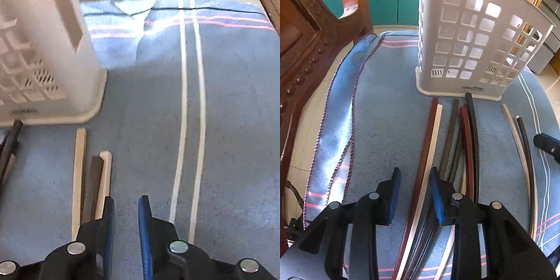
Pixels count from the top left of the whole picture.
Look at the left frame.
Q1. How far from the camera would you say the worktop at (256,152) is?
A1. 14.0 centimeters

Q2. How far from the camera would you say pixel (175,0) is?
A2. 22.1 centimeters

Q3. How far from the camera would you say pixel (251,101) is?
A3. 15.8 centimeters

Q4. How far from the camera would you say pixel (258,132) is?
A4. 14.6 centimeters

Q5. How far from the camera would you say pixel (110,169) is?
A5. 15.3 centimeters

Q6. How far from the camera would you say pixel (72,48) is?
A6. 13.8 centimeters

